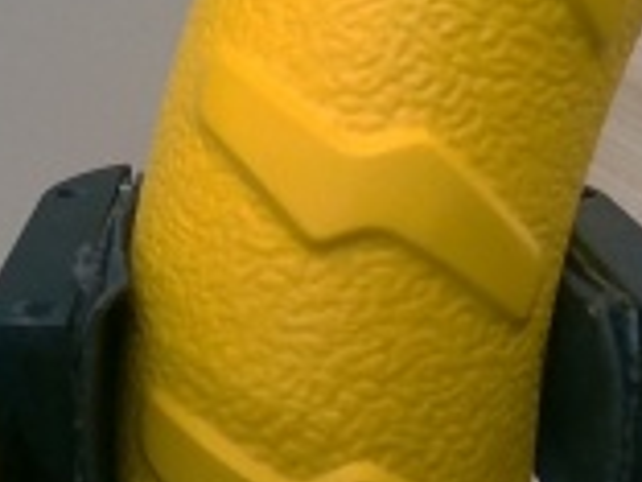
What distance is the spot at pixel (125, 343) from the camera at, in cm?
7.4 cm
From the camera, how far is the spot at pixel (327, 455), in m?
0.065 m
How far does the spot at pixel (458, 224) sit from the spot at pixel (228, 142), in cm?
1.7 cm
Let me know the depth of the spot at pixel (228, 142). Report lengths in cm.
6.5 cm
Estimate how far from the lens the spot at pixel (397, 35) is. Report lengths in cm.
6.0 cm
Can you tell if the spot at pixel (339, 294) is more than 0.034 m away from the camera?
yep
